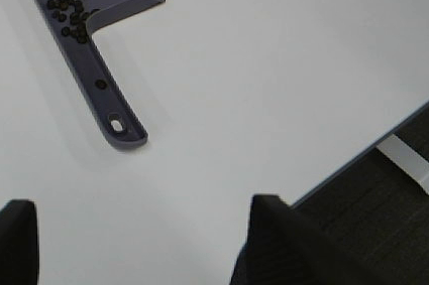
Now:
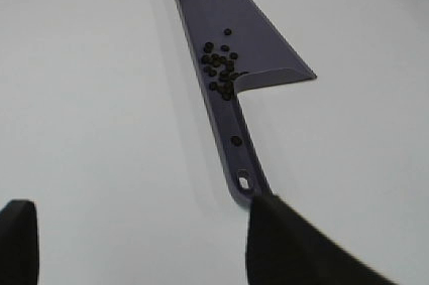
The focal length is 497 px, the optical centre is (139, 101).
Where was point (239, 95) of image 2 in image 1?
[94, 35]
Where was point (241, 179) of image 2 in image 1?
[114, 122]
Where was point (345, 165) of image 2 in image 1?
[207, 82]
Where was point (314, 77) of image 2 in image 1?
[163, 0]
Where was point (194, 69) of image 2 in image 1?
[41, 17]
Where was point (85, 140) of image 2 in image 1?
out of view
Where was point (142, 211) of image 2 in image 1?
[19, 182]
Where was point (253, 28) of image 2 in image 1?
out of view
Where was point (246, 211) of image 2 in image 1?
[126, 154]
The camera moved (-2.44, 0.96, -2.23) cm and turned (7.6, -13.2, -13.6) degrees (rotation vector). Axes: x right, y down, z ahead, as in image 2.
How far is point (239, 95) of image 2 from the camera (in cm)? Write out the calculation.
Same point in image 1: (94, 35)
Lens distortion: small
Corrected for the turn = (94, 35) rotated by (-7.6, 13.2, 13.6) degrees = (217, 106)
Disparity in x = 217 - 239 = -22 px
Pixels from centre = 217 - 139 = 78 px
Depth = (focal length · move right - pixels from centre · move ahead) / disparity = (497 · (-2.44) - 78 · (-2.23)) / (-22) = (-1212.68 - (-173.94)) / (-22) = -1038.74 / (-22) = 47.2 cm
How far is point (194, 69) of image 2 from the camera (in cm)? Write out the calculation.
Same point in image 1: (41, 17)
Lens distortion: small
Corrected for the turn = (41, 17) rotated by (-7.6, 13.2, 13.6) degrees = (171, 77)
Disparity in x = 171 - 194 = -23 px
Pixels from centre = 171 - 139 = 32 px
Depth = (focal length · move right - pixels from centre · move ahead) / disparity = (497 · (-2.44) - 32 · (-2.23)) / (-23) = (-1212.68 - (-71.36)) / (-23) = -1141.32 / (-23) = 49.6 cm
